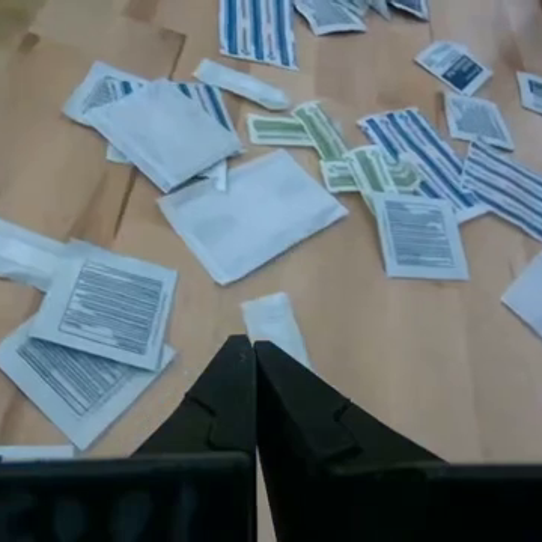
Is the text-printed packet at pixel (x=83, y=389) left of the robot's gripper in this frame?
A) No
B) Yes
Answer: B
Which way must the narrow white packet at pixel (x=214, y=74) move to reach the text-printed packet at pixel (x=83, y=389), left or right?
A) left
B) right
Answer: A
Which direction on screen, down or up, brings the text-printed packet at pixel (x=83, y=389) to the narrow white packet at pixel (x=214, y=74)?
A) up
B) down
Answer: A
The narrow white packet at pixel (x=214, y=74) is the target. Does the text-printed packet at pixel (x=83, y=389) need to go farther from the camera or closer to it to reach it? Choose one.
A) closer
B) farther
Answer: B
